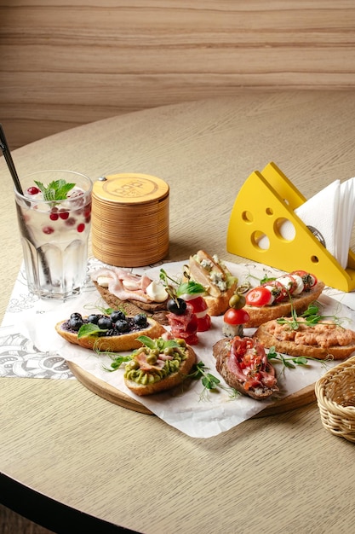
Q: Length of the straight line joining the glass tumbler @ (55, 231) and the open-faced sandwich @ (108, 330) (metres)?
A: 0.156 m
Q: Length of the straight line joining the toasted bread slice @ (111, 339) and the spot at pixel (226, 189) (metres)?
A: 0.447 m
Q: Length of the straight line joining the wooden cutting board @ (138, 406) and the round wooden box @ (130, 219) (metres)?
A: 0.304 m
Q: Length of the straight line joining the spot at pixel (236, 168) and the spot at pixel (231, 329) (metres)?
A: 0.463 m
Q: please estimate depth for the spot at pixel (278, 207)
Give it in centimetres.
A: 142.6 cm
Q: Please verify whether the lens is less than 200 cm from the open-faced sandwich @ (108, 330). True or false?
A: true
